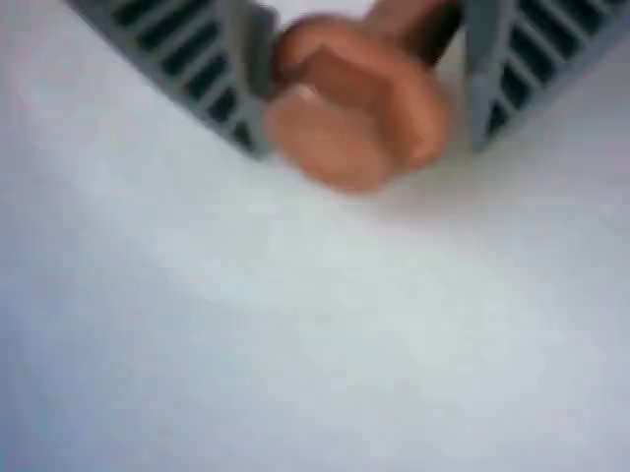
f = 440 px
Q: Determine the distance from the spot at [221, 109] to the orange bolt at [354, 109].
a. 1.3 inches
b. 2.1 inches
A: a
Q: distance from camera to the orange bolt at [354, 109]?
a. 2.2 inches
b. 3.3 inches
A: b
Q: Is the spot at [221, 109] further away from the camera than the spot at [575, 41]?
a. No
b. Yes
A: b
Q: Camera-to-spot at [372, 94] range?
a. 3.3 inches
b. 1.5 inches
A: a
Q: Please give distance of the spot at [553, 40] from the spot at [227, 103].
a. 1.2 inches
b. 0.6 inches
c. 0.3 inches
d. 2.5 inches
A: d
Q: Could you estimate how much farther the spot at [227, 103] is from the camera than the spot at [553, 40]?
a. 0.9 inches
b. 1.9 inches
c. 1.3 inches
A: a
